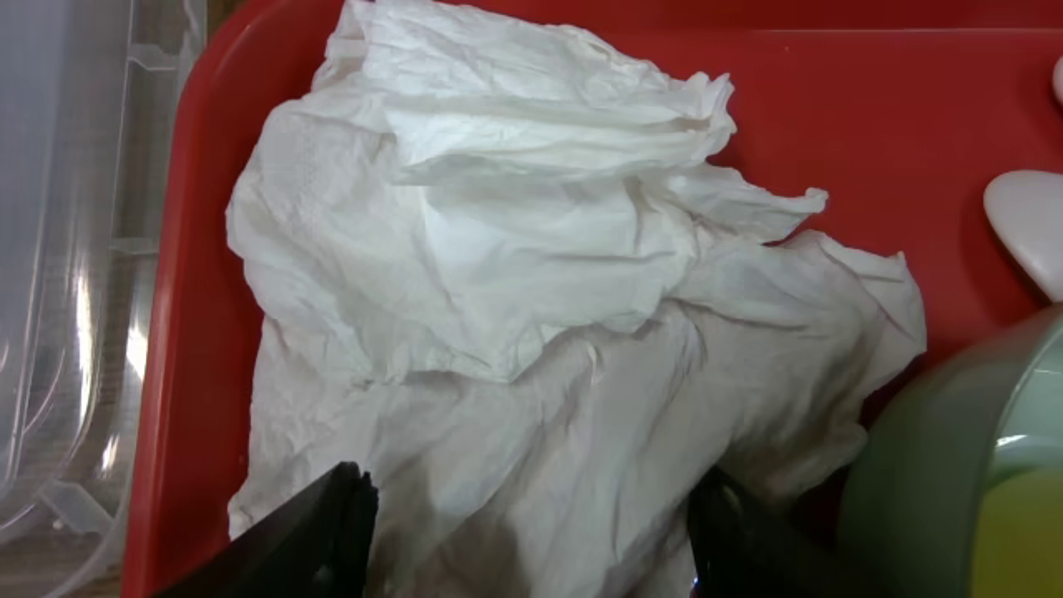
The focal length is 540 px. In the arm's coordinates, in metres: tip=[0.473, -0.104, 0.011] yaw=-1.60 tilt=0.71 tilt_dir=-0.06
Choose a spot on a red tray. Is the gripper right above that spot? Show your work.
Red tray: pixel (891, 105)
Going straight down, the gripper lands at: (526, 490)
Gap right in the image ≈ 0.092 m
Gap up in the image ≈ 0.093 m
Image right, in the arm's axes = (cos(yaw), sin(yaw)) = (cos(-1.60), sin(-1.60)) = (-0.029, -1.000)
Image up, in the arm's axes = (-sin(yaw), cos(yaw)) = (1.000, -0.029)
Move = gap right · image right + gap up · image up = 0.092 · (-0.029, -1.000) + 0.093 · (1.000, -0.029) = (0.090, -0.095) m
New position = tip + move = (0.473, -0.104) + (0.090, -0.095) = (0.563, -0.199) m
Distance to move = √(0.090² + (-0.095)²) = 0.131 m
Lined up (within 0.02 m)? 0.131 ≥ 0.02, so no
